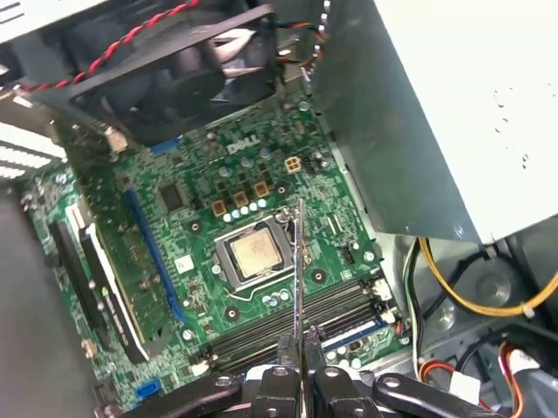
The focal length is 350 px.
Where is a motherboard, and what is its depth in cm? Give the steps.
Pixel: (166, 237)
Endpoints: (56, 271), (360, 217)
Span in pixels = √((360 − 56)² + (271 − 217)²) = 309 px
True span ≈ 24.9 cm
Distance = focal length × true span / span in pixels = 350 × 24.9 / 309 = 28.2 cm
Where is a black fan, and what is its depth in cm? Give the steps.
Pixel: (194, 71)
Endpoints: (96, 118), (273, 29)
Span in pixels = √((273 − 96)² + (118 − 29)²) = 198 px
True span ≈ 9.2 cm
Distance = focal length × true span / span in pixels = 350 × 9.2 / 198 = 16.3 cm
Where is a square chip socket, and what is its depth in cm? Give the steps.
Pixel: (255, 252)
Endpoints: (221, 264), (288, 242)
Span in pixels = √((288 − 221)² + (264 − 242)²) = 71 px
True span ≈ 5.6 cm
Distance = focal length × true span / span in pixels = 350 × 5.6 / 71 = 27.6 cm
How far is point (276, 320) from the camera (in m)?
0.272
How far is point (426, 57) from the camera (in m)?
0.139
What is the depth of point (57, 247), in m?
0.270
